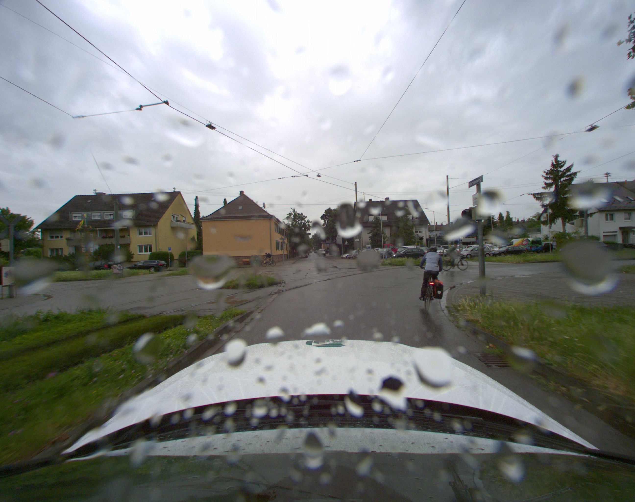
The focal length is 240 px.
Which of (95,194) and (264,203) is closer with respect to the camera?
(264,203)

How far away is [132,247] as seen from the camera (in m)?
37.9

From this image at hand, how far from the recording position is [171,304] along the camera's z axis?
24.8 feet

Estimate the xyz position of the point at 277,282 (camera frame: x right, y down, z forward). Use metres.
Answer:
(-2.16, 1.57, 11.71)

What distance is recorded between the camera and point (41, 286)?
55.8 feet

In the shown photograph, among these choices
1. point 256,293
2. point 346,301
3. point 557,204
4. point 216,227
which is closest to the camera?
point 346,301

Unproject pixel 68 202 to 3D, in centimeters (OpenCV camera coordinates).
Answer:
(-4509, -829, 4230)

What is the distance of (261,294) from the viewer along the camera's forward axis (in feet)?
28.9

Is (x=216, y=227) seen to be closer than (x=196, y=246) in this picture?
Yes

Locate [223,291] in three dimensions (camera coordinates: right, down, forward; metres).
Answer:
(-4.18, 1.73, 10.07)

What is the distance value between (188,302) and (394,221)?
165 ft

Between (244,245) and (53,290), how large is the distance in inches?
832

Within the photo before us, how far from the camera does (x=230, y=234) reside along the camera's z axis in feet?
113

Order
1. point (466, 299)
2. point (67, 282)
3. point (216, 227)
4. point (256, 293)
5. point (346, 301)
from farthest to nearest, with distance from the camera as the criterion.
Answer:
point (216, 227), point (67, 282), point (256, 293), point (346, 301), point (466, 299)

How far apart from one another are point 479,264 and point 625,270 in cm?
726

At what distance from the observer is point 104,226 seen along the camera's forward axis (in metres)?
37.5

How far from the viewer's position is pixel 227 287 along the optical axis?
1065 centimetres

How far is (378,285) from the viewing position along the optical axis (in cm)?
1033

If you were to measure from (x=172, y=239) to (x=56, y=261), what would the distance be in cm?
1406

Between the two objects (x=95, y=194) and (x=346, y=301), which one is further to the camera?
(x=95, y=194)

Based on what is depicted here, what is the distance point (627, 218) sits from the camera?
38427 mm

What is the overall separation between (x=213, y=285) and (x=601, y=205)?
5785cm

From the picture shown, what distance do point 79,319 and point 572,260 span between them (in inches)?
1096
